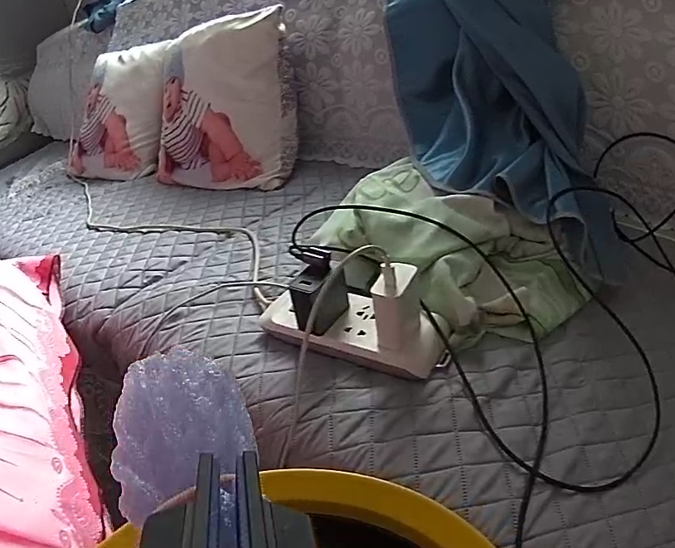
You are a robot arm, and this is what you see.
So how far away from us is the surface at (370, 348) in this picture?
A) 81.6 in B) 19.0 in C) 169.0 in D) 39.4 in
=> B
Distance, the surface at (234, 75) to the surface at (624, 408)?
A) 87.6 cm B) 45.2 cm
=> A
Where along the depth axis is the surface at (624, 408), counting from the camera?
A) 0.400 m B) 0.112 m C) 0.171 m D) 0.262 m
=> A
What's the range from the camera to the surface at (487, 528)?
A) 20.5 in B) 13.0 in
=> B
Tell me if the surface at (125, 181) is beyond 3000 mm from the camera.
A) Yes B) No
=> B
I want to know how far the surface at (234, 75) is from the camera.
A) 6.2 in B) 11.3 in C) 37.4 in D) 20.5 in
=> C
